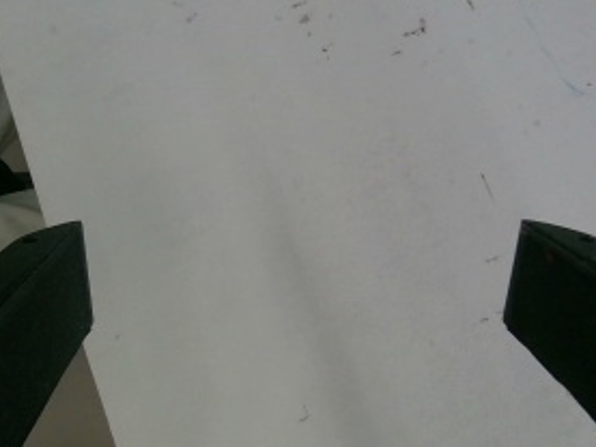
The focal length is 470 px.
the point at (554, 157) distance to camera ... 10.5 in
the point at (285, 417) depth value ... 9.8 in
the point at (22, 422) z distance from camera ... 2.6 in
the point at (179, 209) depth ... 10.3 in
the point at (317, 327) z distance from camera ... 10.0 in
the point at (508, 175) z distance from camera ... 10.5 in
